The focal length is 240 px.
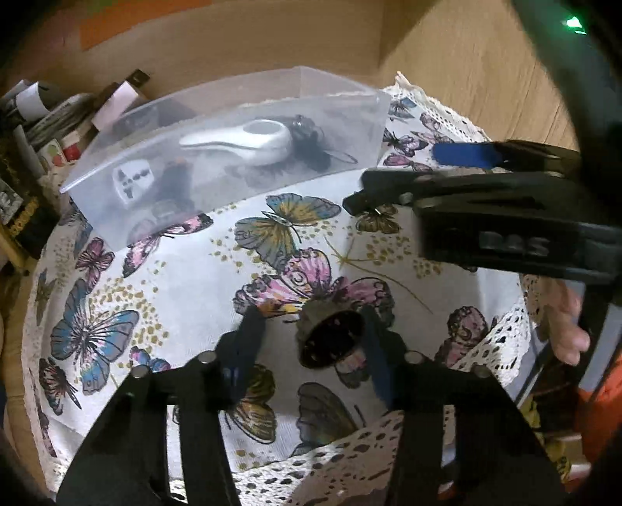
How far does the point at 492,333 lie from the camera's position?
105mm

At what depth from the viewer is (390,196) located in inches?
4.37

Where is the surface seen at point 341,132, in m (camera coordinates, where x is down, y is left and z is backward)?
(-0.094, -0.024, -0.172)

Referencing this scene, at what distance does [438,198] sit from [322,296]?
3.36 inches

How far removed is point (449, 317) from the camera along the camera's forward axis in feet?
0.403

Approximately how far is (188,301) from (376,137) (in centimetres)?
19.5

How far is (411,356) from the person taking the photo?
7.6 cm

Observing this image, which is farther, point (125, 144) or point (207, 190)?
point (125, 144)

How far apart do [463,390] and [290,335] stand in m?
0.086

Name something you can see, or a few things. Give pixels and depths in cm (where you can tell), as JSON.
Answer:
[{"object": "white opener", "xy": [240, 141], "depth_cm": 14.2}, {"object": "clear plastic box", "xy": [217, 163]}, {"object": "white plug adapter", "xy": [130, 180], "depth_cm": 11.8}]

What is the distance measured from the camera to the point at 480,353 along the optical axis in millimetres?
102

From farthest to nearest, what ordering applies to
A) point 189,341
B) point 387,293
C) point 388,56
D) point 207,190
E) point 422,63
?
point 388,56 → point 422,63 → point 207,190 → point 387,293 → point 189,341

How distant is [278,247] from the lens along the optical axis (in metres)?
0.153

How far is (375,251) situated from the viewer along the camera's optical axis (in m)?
0.153

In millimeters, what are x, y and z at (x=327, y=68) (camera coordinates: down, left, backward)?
(-336, -30, -345)

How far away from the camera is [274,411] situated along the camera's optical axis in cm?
9.4

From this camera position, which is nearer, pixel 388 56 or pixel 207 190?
pixel 207 190

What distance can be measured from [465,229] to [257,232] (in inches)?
5.10
